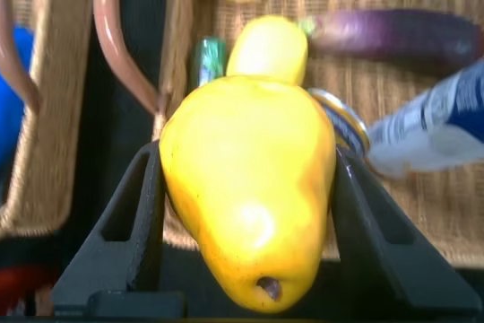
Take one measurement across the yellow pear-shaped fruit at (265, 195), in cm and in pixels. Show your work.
Physical size: about 5.7 cm
Endpoints: (166, 181), (327, 204)
Size in pixels = sqrt((327 - 166)^2 + (204 - 181)^2) = 163 px
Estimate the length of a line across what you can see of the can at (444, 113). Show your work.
Physical size: about 4.6 cm
Endpoints: (431, 88), (470, 161)
Size in pixels = sqrt((470 - 431)^2 + (161 - 88)^2) = 83 px
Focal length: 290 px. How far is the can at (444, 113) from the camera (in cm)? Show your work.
Depth = focal length * physical size / size in pixels = 290 * 4.6 / 83 = 16.1 cm
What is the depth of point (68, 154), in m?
0.251
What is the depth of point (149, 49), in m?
0.278
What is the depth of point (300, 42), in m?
0.212
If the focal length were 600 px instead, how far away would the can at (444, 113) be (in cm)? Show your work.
Depth = focal length * physical size / size in pixels = 600 * 4.6 / 83 = 33.3 cm
